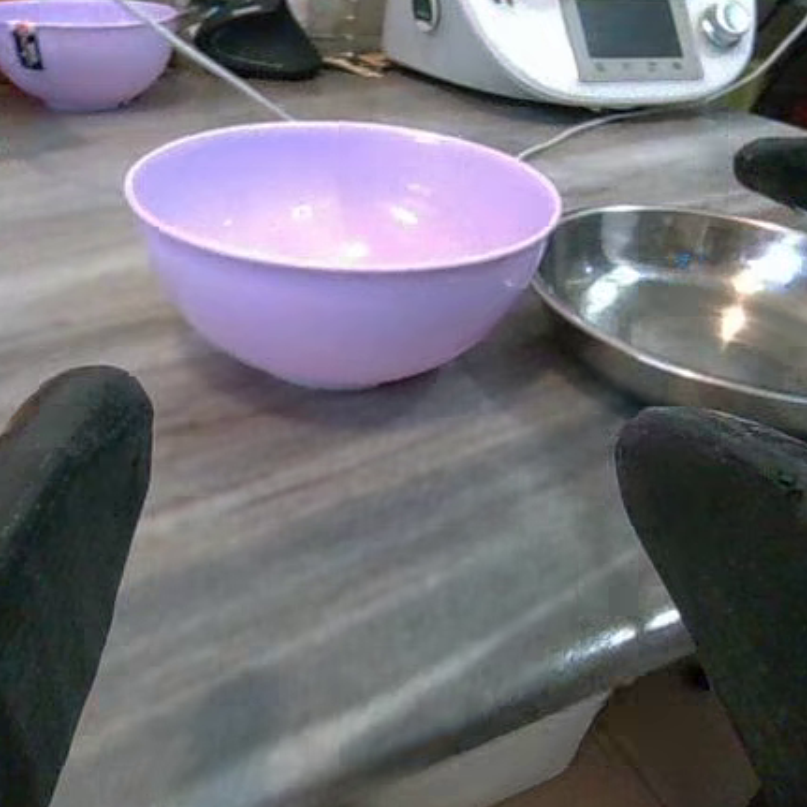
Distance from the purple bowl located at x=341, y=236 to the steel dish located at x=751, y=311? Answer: 17 cm
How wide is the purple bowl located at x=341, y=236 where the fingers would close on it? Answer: 11 cm
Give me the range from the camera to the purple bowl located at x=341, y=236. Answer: 31 cm
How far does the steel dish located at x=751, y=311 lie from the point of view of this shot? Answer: 30 cm
